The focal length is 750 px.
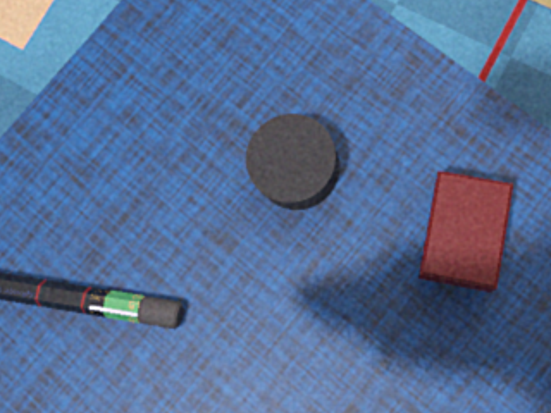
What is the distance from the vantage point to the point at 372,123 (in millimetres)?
288

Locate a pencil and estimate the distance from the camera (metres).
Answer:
(37, 291), 0.290 metres

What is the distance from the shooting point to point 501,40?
287 mm

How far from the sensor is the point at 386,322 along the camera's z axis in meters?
0.276

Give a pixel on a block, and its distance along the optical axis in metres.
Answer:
(465,231), 0.251 metres

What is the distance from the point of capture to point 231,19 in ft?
0.999

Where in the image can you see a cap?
[293, 162]

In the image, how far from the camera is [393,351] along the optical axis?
274mm

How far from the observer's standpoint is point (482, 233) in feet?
0.819

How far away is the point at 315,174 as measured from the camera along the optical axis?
26.9 cm

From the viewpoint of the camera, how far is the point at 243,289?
0.287 metres
